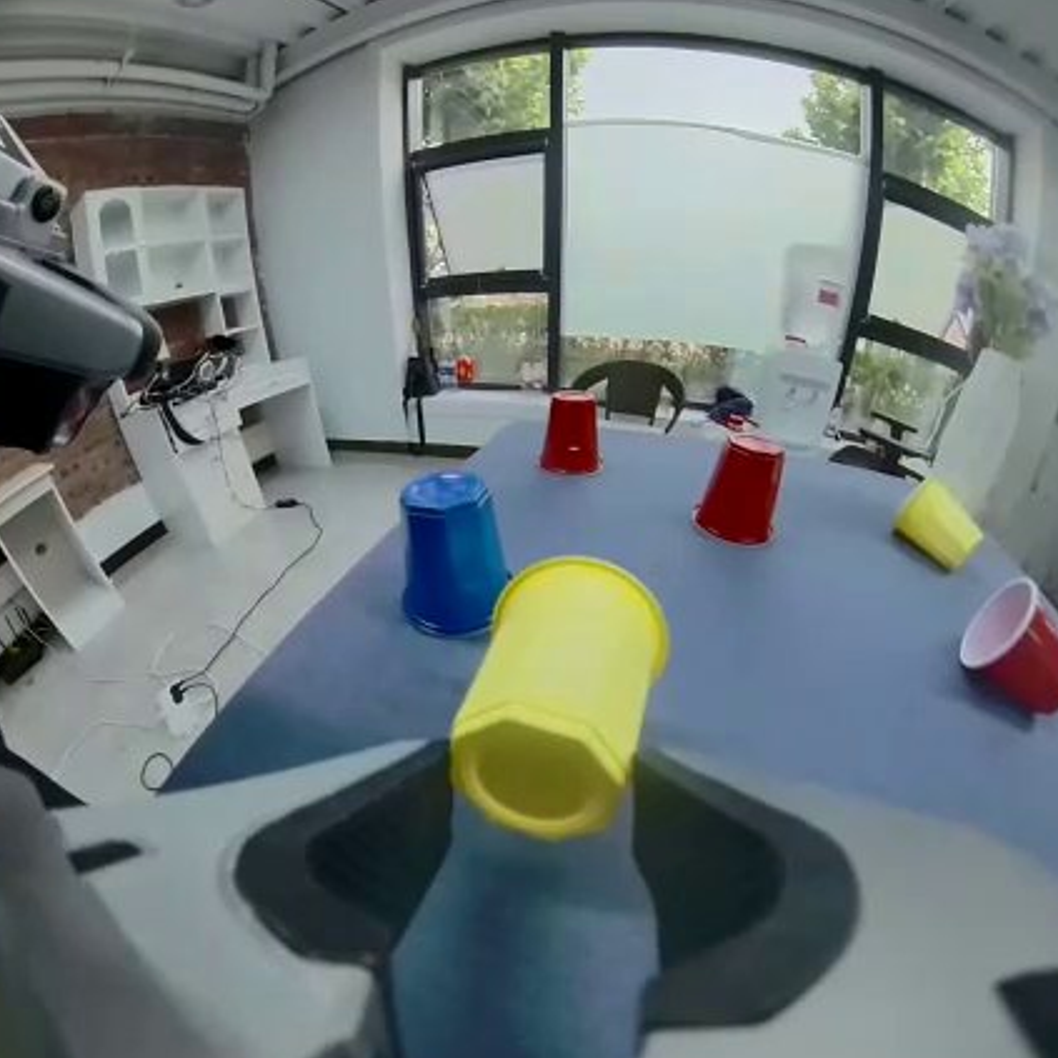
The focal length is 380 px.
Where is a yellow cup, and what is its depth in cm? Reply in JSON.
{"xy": [561, 686], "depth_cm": 9.5}
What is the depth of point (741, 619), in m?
0.227
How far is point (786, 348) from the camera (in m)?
1.345
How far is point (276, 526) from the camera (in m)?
1.755
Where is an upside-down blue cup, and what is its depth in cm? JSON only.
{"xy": [446, 556], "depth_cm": 19.3}
